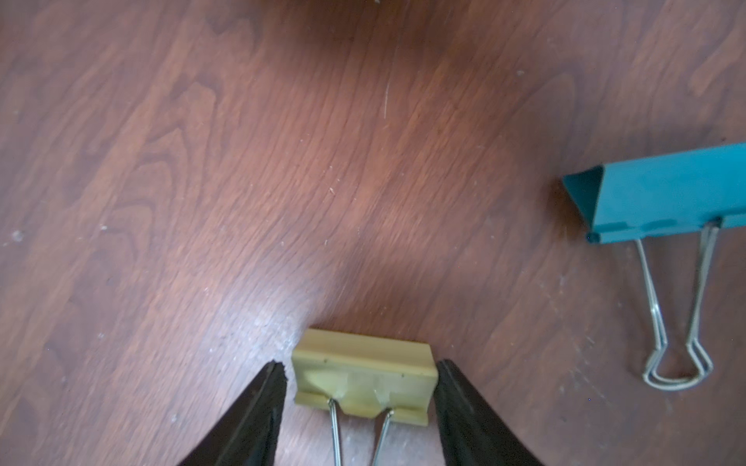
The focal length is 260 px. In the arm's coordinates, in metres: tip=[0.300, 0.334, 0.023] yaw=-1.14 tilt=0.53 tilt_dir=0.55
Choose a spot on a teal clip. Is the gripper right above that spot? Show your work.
Teal clip: at (654, 201)
Going straight down, the gripper lands at: (363, 378)
Error right in the image: about 0.099 m
Error up in the image: about 0.059 m
Image right, in the arm's axes = (cos(yaw), sin(yaw)) = (cos(-1.14), sin(-1.14)) = (0.418, -0.909)
Image up, in the arm's axes = (-sin(yaw), cos(yaw)) = (0.909, 0.418)
Move = error right * image right + error up * image up = 0.099 * (0.418, -0.909) + 0.059 * (0.909, 0.418) = (0.095, -0.065) m
Target = tip + move = (0.300, 0.334) + (0.095, -0.065) = (0.395, 0.269) m
Distance to move = sqrt(0.095^2 + (-0.065)^2) = 0.115 m
Lined up (within 0.02 m)? 0.115 >= 0.02, so no
